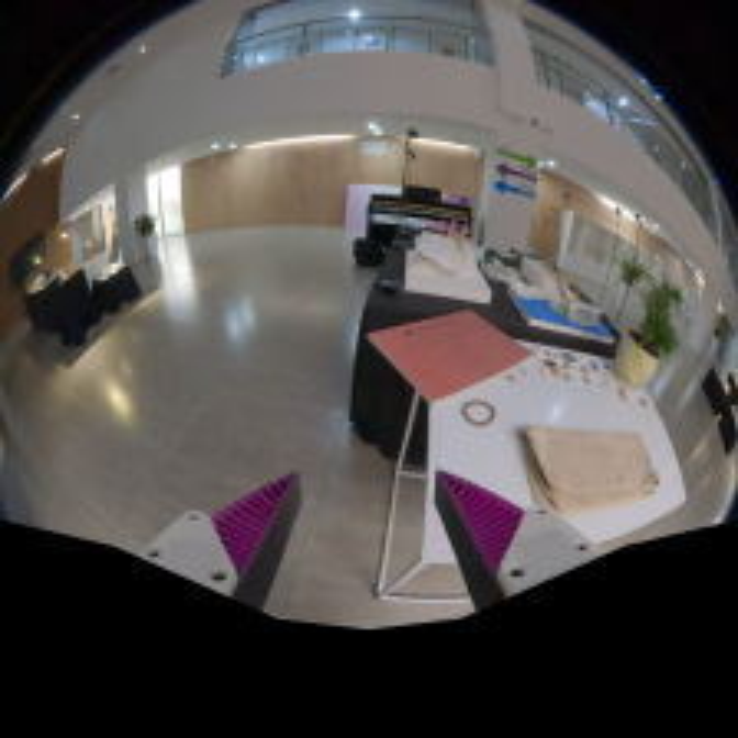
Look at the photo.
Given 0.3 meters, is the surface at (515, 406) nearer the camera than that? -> No
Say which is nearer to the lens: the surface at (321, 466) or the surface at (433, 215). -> The surface at (321, 466)
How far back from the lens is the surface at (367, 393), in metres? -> 1.21 meters
